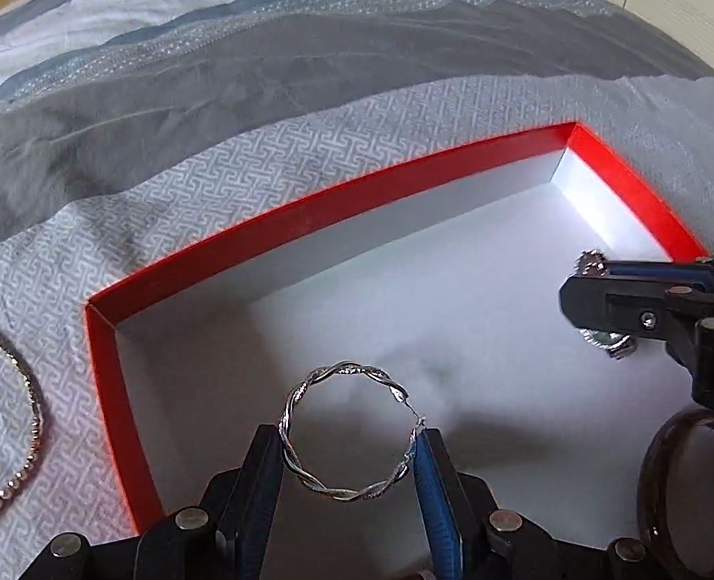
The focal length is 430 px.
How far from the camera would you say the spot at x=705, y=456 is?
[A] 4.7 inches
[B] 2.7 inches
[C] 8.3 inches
A
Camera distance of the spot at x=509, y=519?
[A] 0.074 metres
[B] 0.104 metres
A
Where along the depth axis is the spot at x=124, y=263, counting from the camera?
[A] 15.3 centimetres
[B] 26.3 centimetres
A
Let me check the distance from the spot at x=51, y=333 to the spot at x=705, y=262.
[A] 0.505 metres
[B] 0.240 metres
B
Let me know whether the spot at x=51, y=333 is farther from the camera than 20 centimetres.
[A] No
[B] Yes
A
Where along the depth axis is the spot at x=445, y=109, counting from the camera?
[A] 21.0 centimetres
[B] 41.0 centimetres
A
